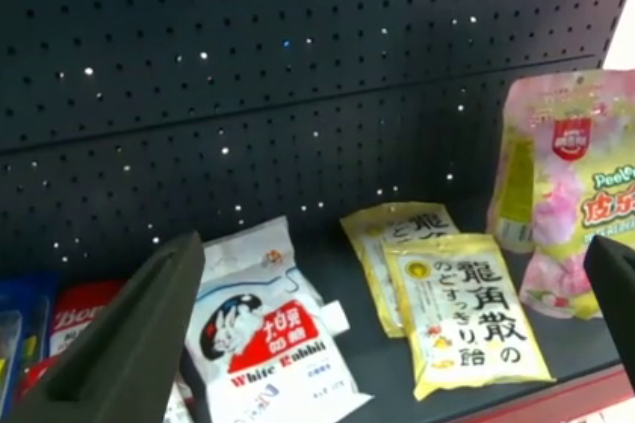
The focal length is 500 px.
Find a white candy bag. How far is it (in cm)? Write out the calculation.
Location: (281, 392)
Edge pixels: (200, 373), (321, 315)
Apparent size = sqrt((321 - 200)**2 + (373 - 315)**2) = 134 px
True size ~ 12.1 cm
Distance from the camera = focal length * true size / apparent size = 500 * 12.1 / 134 = 45.1 cm
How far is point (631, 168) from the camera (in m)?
0.441
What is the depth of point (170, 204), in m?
0.539
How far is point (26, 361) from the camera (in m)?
0.459
